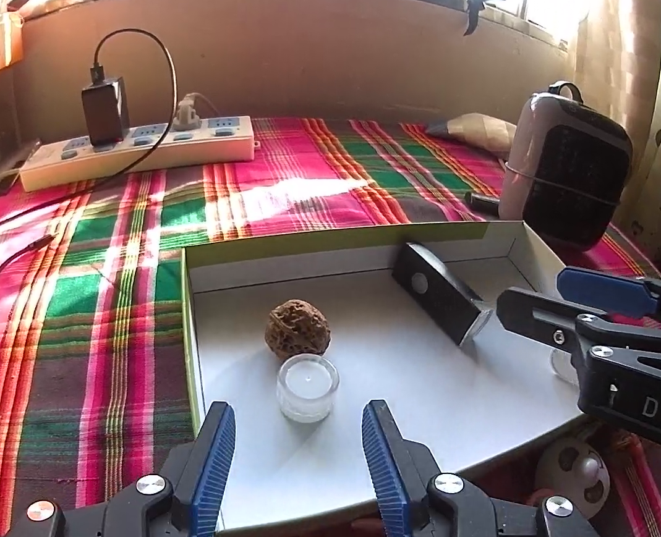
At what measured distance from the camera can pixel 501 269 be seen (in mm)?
270

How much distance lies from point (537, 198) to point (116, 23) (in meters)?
0.546

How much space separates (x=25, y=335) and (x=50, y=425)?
0.069 meters

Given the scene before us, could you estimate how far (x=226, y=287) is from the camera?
0.709ft

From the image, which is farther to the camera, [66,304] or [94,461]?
[66,304]

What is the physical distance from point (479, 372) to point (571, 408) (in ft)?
0.214

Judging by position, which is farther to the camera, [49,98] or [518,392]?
[49,98]

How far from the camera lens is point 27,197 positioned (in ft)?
0.967

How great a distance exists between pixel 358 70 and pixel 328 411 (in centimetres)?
51.0

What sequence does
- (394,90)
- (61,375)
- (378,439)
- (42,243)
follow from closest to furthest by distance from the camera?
(378,439)
(61,375)
(42,243)
(394,90)

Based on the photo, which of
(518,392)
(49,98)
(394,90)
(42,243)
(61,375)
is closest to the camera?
(61,375)

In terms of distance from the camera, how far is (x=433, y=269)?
0.212 m

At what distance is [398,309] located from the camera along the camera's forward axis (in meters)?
0.223

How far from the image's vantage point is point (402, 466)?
3.16 inches

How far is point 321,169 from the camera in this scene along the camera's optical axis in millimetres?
366

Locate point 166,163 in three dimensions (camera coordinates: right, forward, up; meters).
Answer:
(-0.157, 0.339, 0.107)

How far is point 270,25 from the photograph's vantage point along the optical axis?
0.452 meters

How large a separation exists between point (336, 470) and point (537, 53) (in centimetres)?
71.9

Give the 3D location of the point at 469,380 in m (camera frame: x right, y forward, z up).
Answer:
(0.076, 0.190, -0.058)

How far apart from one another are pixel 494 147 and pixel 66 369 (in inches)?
20.47

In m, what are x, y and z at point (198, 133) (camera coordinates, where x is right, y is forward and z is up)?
(-0.129, 0.350, 0.139)

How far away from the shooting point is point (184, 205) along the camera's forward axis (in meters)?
0.289

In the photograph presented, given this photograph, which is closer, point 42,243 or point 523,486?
point 523,486
